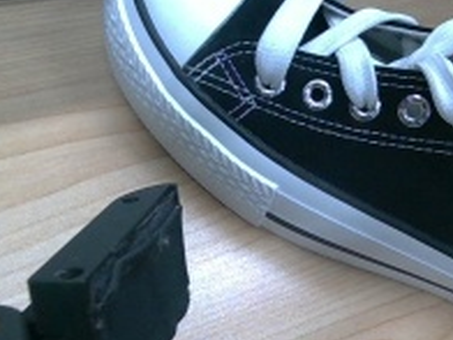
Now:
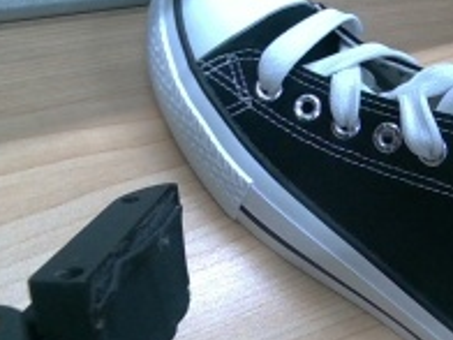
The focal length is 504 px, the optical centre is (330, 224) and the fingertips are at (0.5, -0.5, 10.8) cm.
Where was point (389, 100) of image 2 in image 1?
[409, 71]
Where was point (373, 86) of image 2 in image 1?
[377, 57]
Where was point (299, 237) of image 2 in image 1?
[326, 225]
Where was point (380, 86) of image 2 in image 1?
[379, 55]
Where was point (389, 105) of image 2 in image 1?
[411, 76]
